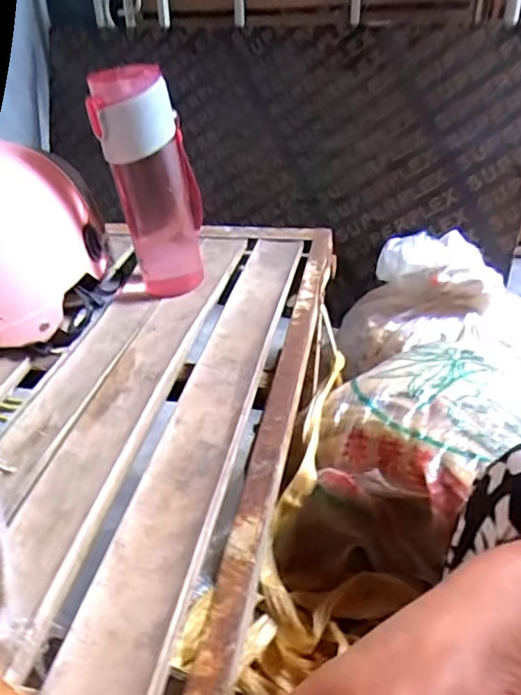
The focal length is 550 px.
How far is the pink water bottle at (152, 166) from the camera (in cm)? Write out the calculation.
Edges: (116, 67), (192, 290)
Real span: about 23.9 cm
Apparent span = sqrt((192 - 116)^2 + (290 - 67)^2) = 236 px
Depth = focal length * real span / apparent span = 550 * 23.9 / 236 = 55.7 cm
